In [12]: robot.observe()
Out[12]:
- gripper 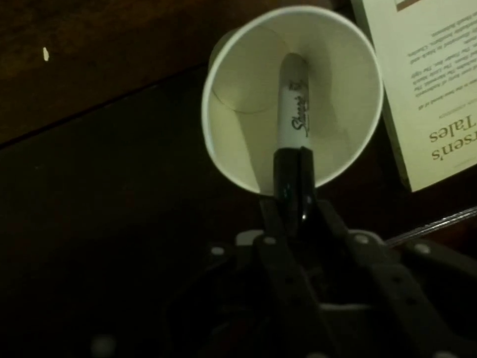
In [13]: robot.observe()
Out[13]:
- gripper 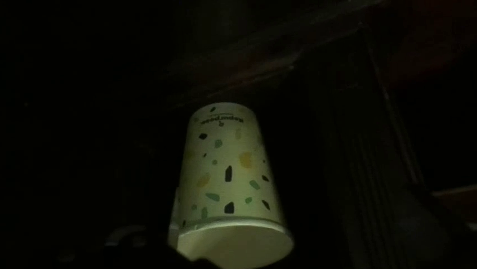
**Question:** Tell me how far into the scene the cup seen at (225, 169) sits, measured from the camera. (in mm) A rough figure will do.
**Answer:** about 284 mm

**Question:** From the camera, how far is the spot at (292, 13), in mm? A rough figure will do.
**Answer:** about 283 mm

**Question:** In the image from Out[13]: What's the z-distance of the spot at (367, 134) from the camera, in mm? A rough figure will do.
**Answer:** about 247 mm

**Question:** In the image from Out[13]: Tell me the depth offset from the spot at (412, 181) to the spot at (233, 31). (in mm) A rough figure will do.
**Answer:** about 68 mm

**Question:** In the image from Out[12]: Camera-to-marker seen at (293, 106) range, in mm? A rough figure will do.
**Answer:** about 188 mm

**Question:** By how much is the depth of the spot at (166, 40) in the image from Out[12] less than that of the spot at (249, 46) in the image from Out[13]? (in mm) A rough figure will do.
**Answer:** 40 mm

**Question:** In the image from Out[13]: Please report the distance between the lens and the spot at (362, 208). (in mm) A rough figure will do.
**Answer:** about 224 mm

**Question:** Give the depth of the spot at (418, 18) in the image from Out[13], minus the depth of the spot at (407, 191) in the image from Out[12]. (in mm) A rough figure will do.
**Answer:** -55 mm

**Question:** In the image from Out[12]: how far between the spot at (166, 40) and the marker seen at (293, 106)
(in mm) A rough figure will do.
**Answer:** about 121 mm

